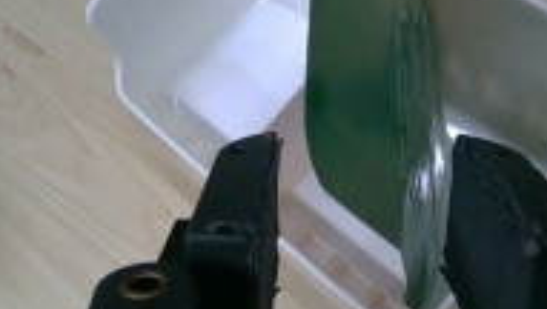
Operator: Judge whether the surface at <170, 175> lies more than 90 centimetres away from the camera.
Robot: Nope
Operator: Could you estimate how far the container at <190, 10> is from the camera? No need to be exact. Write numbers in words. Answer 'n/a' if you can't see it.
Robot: Thirty-seven centimetres
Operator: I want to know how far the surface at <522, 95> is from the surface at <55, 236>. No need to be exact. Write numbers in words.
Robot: Twenty-nine centimetres
